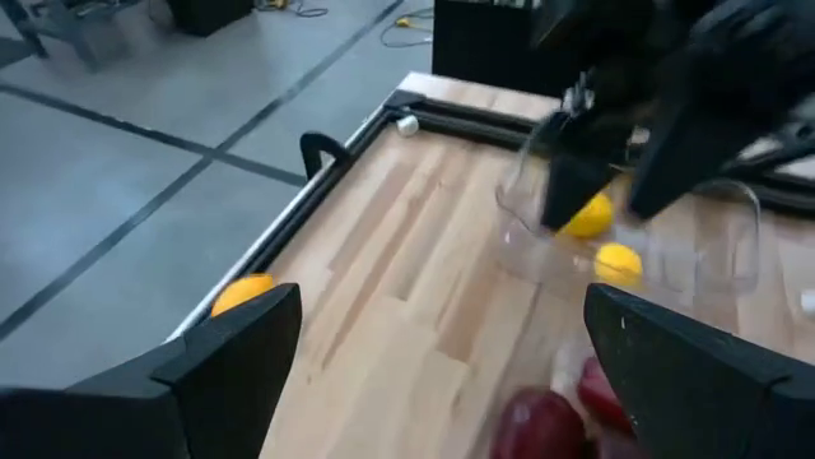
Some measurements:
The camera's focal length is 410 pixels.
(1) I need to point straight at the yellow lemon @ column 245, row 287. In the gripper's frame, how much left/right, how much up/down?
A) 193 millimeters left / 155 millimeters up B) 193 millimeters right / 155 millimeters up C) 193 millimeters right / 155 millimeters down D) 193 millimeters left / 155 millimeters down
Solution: D)
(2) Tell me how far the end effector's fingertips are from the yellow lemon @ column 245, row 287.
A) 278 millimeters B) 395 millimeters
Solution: B)
